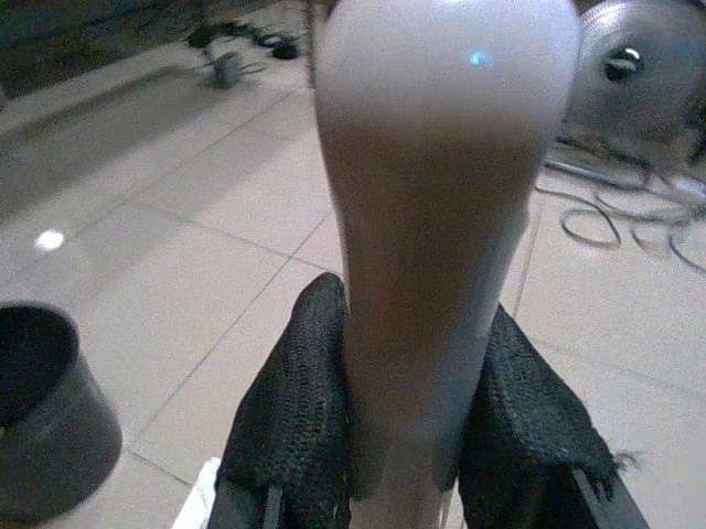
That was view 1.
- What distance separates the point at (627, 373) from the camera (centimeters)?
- 82.9 centimeters
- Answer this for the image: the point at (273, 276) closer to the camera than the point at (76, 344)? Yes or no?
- No
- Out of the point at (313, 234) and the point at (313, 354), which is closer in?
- The point at (313, 354)
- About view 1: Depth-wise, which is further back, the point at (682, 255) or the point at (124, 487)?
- The point at (682, 255)
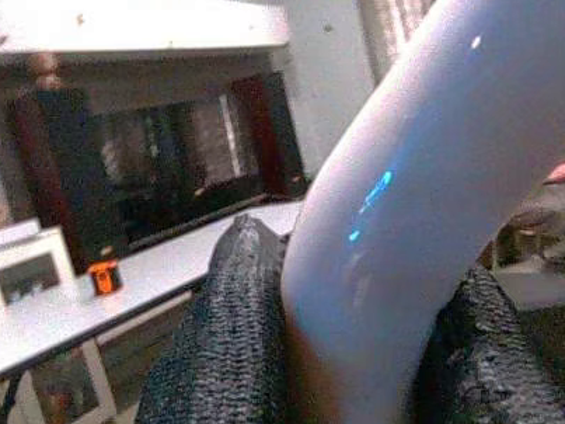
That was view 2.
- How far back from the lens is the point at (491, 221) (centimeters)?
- 6.9 centimeters
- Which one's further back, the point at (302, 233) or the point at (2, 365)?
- The point at (2, 365)
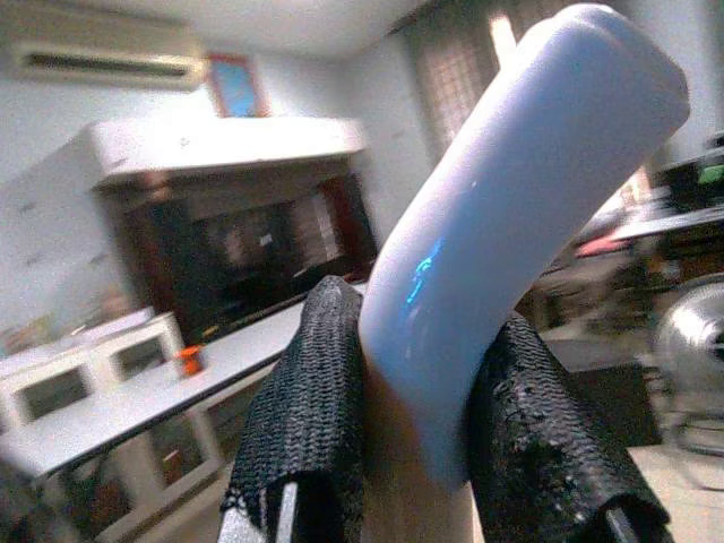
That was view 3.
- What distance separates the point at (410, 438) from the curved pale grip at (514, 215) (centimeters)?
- 3.8 centimeters
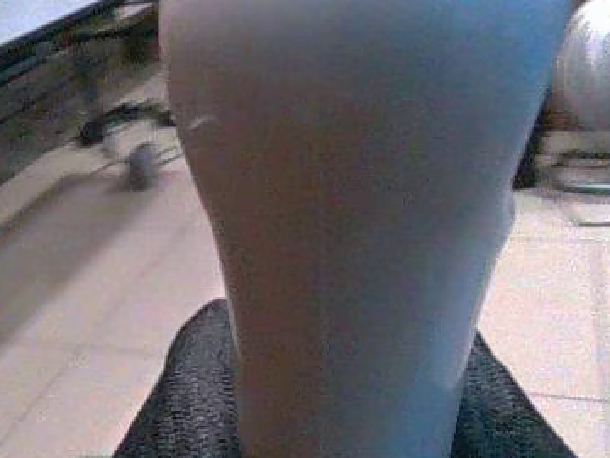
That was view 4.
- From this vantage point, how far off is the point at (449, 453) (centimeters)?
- 6.6 centimeters
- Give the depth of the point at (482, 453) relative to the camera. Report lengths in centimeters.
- 6.6 centimeters
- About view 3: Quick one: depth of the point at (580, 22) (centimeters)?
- 6.6 centimeters
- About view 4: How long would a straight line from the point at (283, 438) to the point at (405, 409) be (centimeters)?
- 1.0 centimeters
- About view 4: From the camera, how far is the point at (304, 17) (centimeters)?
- 5.9 centimeters
